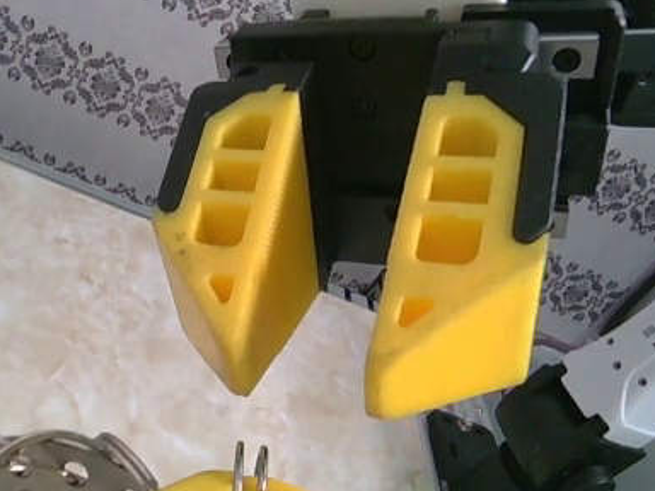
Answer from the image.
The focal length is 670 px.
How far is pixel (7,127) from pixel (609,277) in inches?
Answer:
27.9 in
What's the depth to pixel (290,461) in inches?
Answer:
20.0 in
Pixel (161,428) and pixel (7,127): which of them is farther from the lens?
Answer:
pixel (7,127)
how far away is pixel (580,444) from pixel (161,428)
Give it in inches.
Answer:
11.3 in
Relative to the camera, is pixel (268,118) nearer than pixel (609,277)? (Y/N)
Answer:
Y
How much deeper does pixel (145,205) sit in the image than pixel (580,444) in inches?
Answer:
10.6 in
